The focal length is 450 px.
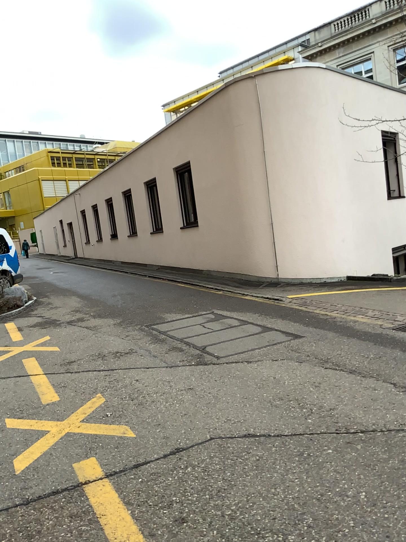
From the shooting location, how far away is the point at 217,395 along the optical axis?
3.72 m

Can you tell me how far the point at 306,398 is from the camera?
138 inches

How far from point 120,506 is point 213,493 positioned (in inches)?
19.4

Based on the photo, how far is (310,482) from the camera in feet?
7.93

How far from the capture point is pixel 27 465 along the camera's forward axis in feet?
9.29

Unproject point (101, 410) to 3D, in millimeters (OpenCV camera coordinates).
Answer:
(-798, 1154, 3561)

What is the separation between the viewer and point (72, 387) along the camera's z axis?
165 inches

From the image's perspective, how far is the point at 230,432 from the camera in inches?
121

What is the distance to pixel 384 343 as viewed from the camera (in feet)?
15.2

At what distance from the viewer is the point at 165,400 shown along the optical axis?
372cm

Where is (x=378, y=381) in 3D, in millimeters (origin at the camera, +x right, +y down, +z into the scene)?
(1451, 953, 3691)

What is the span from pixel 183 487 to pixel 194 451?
0.38m

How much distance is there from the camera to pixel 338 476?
96.5 inches

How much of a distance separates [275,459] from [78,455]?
128 centimetres

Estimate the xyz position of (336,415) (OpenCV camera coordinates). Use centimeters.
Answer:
(95, 106, 318)
